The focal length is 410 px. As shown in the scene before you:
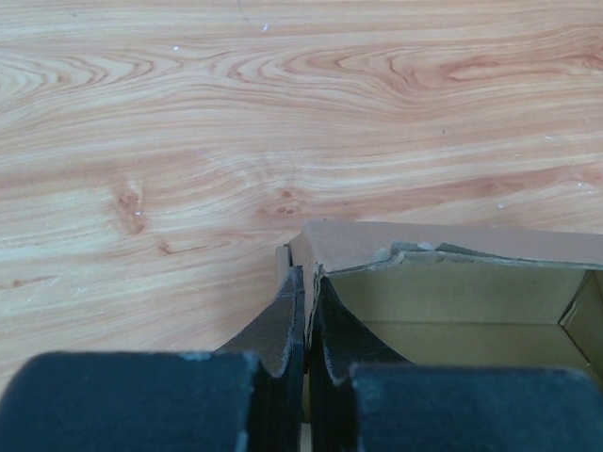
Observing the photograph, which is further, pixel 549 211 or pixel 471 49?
pixel 471 49

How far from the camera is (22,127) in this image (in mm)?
244

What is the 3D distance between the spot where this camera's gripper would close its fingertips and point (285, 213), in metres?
0.105

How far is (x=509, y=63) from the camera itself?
31.4cm

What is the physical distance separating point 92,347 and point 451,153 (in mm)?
251

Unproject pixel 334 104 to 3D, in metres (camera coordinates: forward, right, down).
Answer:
(0.280, 0.023, -0.084)

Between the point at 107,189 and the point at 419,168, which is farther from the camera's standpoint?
the point at 419,168

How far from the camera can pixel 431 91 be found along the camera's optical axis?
29.5 centimetres

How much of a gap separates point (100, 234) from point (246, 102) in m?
0.123

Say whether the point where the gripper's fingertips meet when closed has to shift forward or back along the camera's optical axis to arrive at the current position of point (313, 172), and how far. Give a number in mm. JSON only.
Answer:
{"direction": "forward", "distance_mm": 112}

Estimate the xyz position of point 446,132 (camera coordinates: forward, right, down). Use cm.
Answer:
(28.5, 10.2, -6.6)

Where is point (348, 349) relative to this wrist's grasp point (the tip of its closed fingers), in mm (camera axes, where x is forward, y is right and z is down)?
(-71, 7, 5)

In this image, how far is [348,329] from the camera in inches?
3.57

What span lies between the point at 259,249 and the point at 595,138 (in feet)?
0.883

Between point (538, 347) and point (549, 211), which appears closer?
point (538, 347)

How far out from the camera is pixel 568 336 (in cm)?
24.0

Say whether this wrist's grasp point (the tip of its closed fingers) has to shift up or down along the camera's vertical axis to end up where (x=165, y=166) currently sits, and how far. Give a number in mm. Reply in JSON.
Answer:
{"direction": "up", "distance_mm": 55}

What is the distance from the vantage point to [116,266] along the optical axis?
22.6cm

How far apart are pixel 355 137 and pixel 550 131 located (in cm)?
15.3

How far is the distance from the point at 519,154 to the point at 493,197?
0.143ft

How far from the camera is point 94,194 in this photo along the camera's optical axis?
0.779 feet

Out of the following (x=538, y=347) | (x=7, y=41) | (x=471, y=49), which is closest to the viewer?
(x=538, y=347)

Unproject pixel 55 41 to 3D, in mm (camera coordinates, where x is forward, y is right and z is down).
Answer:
(266, -159, -119)

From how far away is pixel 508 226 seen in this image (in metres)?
0.268

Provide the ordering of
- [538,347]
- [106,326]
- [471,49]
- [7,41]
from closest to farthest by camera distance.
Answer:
[106,326]
[538,347]
[7,41]
[471,49]

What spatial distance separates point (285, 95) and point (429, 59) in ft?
0.381

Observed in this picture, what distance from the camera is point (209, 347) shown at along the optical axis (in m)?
0.219
